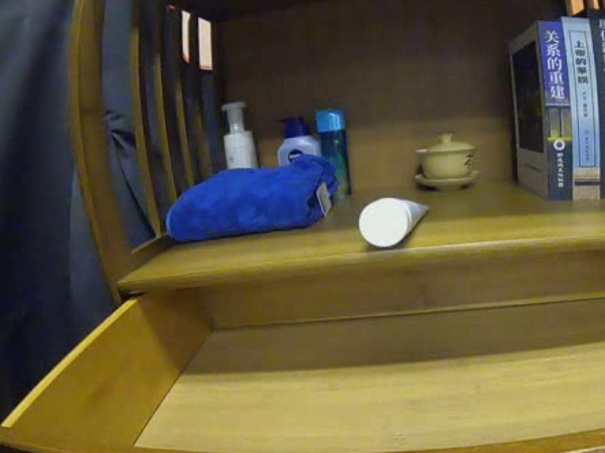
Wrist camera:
> How far does the drawer located at (x=429, y=384) lie from the point of view of this shot? Measure in cm.
It's 33.8 centimetres away.
> How far does the countertop located at (x=496, y=220) lie from the point of view of this shot? Measure in cm.
It's 39.1 centimetres away.
> How far does the point at (x=114, y=48) lie from the point of view of this shot? Measure in cm.
It's 107.9 centimetres away.
> How far does the point at (x=481, y=300) lie from the point of view of this shot? Measure in cm.
It's 45.5 centimetres away.
> How far does the point at (x=492, y=51) lie from the point of view of this shot? Measure in cm.
It's 60.5 centimetres away.
> How far does the point at (x=130, y=393) lie from the point of view of this shot? Measure in cm.
It's 35.8 centimetres away.
> Please report the distance between the lens and the point at (x=587, y=273). Measure in cm.
It's 41.7 centimetres away.
